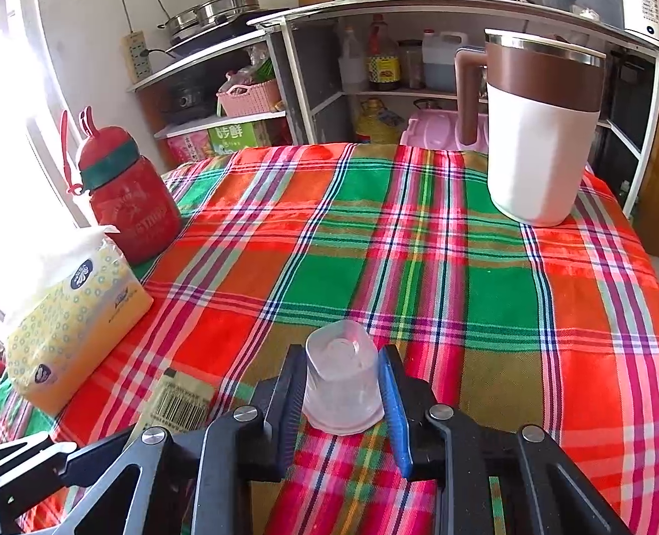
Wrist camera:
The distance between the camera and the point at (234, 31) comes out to 69 centimeters.
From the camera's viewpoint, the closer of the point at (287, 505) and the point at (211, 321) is the point at (287, 505).
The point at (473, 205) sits 22 centimeters from the camera.
